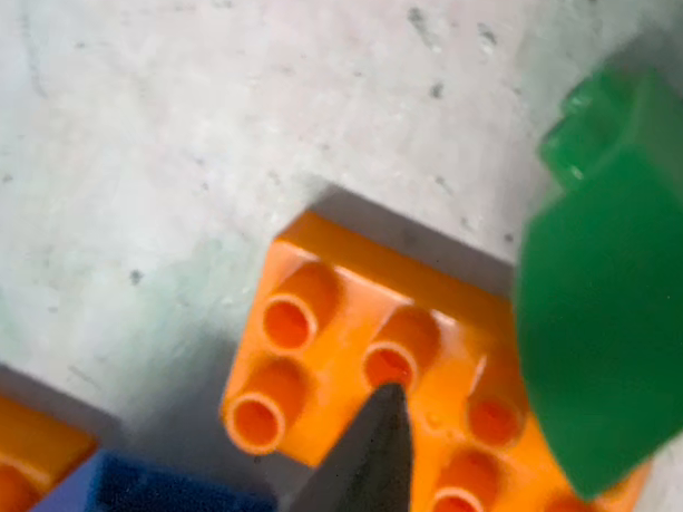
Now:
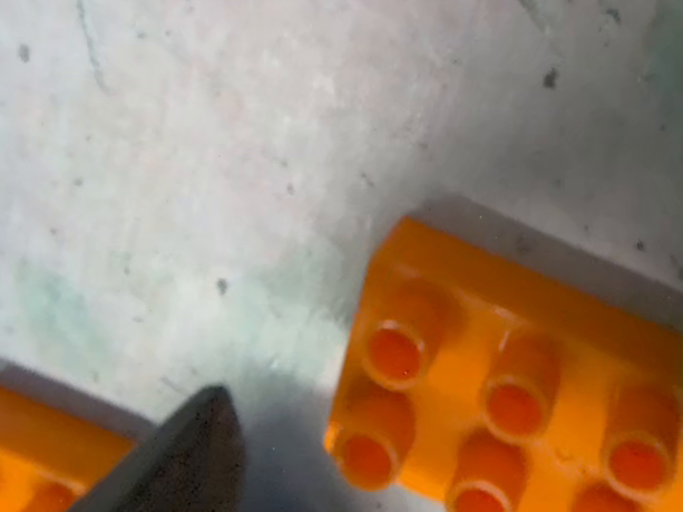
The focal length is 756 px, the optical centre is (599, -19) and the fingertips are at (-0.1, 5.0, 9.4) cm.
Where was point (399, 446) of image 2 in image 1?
[286, 411]
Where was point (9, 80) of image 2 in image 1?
out of view
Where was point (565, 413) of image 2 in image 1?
[435, 381]
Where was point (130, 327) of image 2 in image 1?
[45, 317]
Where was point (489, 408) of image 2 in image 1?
[367, 373]
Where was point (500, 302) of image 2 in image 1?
[385, 284]
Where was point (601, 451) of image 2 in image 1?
[463, 414]
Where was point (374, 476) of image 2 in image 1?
[262, 437]
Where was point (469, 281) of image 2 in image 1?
[358, 265]
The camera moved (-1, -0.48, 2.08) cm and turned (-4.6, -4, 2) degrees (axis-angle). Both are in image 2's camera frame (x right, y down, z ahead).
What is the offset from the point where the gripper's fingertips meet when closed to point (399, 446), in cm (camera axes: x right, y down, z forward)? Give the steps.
In image 1: (286, 411)
Lens distortion: small
With the camera's turn undone = (286, 411) rotated by (4.6, 4, -2) degrees = (370, 334)
Disparity in y = 334 - 446 = -112 px
Pixels from centre = 334 - (-19) = 353 px
Depth = (focal length * move down - pixels from centre * move ahead) / disparity = (756 * (-0.48) - 353 * 2.08) / (-112) = (-362.88 - 734.24) / (-112) = -1097.12 / (-112) = 9.8 cm
Right of the camera ≈ -2.6 cm
Down from the camera ≈ 5.7 cm
Offset = (right, down, depth) - fingertips = (-2.6, 5.7, 9.8) - (-0.1, 5.0, 9.4) = (-2.5, 0.7, 0.4) cm
Would closing now pinch that exact spot? maybe
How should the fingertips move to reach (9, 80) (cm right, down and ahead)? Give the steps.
In image 1: out of view, so can't triangulate
Depth by eye ≈ 11.2 cm
Right of the camera = (x - centre x) * depth / focal length = (9 - 599) * 11.2 / 756 = -8.7 cm
Down from the camera = (y - centre y) * depth / focal length = (80 - (-19)) * 11.2 / 756 = 1.5 cm
Offset = (right, down, depth) - fingertips = (-8.7, 1.5, 11.2) - (-0.1, 5.0, 9.4) = (-8.6, -3.5, 1.8) cm
Would closing now pinch that exact spot? no
